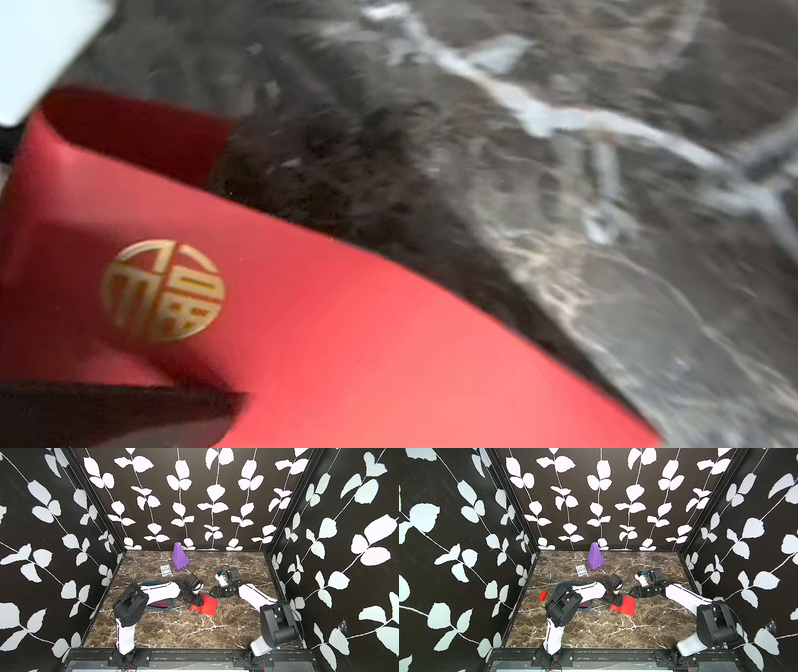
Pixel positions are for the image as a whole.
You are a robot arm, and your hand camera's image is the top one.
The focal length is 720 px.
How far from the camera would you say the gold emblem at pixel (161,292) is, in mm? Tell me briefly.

Looking through the camera, the gold emblem at pixel (161,292) is about 157 millimetres away.

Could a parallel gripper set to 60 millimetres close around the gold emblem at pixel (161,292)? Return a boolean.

true

